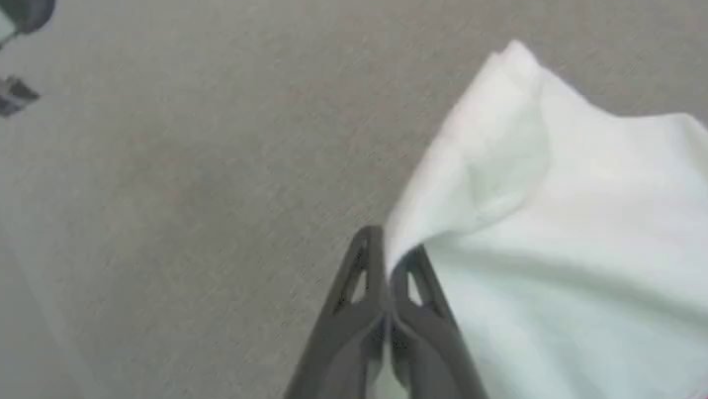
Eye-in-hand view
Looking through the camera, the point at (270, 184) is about 27 centimeters away.
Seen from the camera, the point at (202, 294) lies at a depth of 25 centimeters.
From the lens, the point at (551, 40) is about 30 centimeters away.
